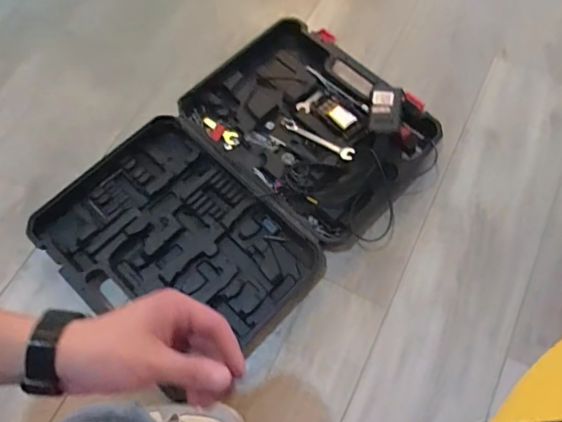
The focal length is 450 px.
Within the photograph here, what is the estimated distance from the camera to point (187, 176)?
82.5cm

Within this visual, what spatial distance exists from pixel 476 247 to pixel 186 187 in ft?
1.75

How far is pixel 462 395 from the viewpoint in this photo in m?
0.71

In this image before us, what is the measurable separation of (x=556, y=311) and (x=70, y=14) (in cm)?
111.0

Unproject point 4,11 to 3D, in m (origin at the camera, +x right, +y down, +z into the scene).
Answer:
(-0.617, -0.444, 1.003)

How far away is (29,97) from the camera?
92.8 centimetres

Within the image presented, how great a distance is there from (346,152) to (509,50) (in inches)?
16.73

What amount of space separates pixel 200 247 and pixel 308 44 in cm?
46.3

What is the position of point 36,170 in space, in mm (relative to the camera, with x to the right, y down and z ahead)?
(-473, -77, 869)

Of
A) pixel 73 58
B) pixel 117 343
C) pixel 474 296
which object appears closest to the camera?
pixel 117 343

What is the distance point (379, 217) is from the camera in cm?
80.4

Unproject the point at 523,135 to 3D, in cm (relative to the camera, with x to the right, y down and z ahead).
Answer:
(47.4, -14.8, 87.9)

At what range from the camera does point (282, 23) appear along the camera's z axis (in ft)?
2.96

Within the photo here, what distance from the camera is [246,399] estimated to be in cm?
70.8

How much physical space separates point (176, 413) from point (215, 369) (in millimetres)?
376

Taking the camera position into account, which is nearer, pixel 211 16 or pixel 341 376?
pixel 341 376

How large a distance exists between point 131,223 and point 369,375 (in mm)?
478

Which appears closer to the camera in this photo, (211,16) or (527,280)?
(527,280)

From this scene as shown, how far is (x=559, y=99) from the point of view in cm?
89.1

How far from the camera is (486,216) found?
2.726ft

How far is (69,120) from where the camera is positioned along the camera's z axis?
91.7cm

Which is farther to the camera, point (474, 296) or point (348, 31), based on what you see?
point (348, 31)

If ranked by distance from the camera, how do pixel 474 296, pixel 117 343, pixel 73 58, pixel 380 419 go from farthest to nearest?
1. pixel 73 58
2. pixel 474 296
3. pixel 380 419
4. pixel 117 343
